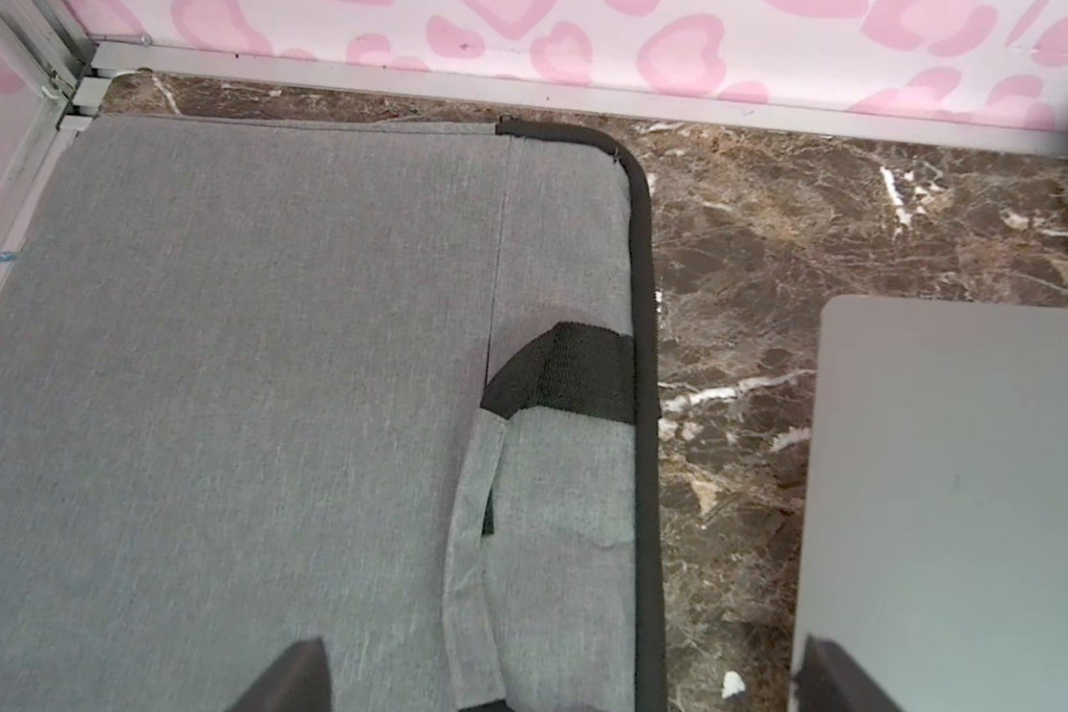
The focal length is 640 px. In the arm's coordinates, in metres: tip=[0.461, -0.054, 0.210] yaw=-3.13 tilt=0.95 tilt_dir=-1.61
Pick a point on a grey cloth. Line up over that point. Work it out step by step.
Grey cloth: at (184, 495)
Going straight down, the gripper lands at: (533, 670)
Error right in the image ≈ -0.145 m
Error up in the image ≈ 0.061 m
Image right, in the arm's axes = (cos(yaw), sin(yaw)) = (cos(-3.13), sin(-3.13)) = (-1.000, -0.012)
Image up, in the arm's axes = (-sin(yaw), cos(yaw)) = (0.012, -1.000)
Move = error right · image right + error up · image up = -0.145 · (-1.000, -0.012) + 0.061 · (0.012, -1.000) = (0.146, -0.059) m
Target = tip + move = (0.461, -0.054) + (0.146, -0.059) = (0.607, -0.113) m
Length of the move = √(0.146² + (-0.059)²) = 0.157 m
Lined up before the move (within 0.02 m)? 0.157 ≥ 0.02, so no
